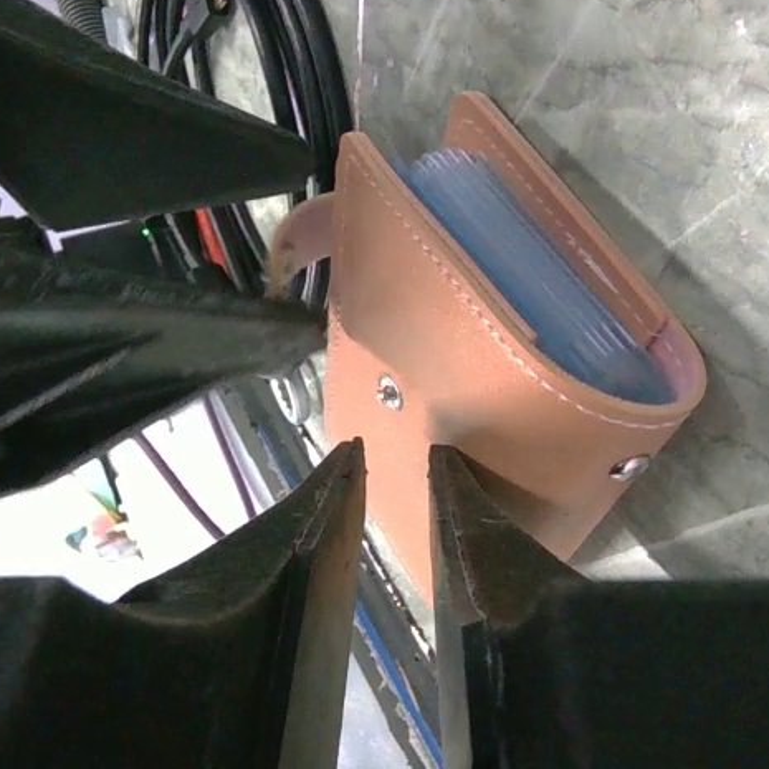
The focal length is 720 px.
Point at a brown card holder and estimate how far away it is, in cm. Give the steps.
Location: (442, 376)
Opposite edges: (336, 191), (598, 519)
Size in the image = √((598 − 336)² + (519 − 191)²) = 420 px
Real size ≈ 7.8 cm
Distance from the camera = focal length × real size ÷ size in the image = 720 × 7.8 ÷ 420 = 13.4 cm
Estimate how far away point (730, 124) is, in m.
0.09
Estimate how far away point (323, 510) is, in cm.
10.3
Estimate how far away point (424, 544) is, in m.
0.17
